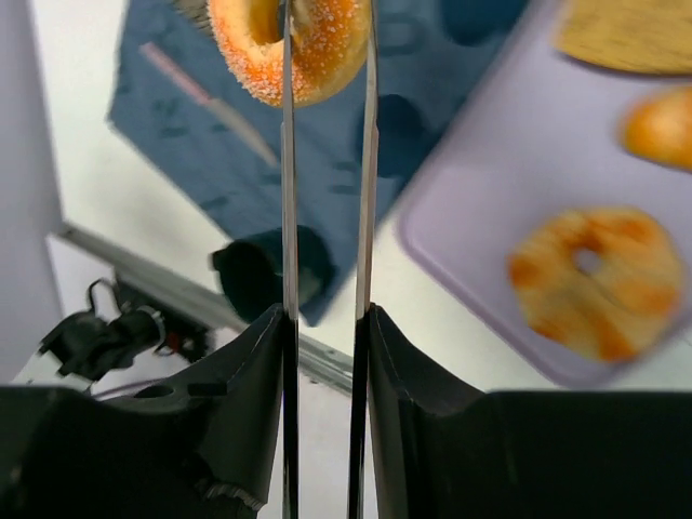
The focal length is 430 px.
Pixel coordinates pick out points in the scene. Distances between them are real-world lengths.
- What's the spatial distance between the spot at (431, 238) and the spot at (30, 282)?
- 77.0 centimeters
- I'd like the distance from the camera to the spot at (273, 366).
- 11.0 centimeters
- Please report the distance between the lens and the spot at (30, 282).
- 77.4 centimeters
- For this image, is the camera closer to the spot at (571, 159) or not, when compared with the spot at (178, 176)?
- yes
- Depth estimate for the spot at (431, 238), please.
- 38.0 centimeters
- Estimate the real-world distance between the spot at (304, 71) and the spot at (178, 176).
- 40.5 centimeters
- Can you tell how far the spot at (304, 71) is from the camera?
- 18.7 centimeters
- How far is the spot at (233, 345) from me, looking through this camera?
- 10.3 centimeters
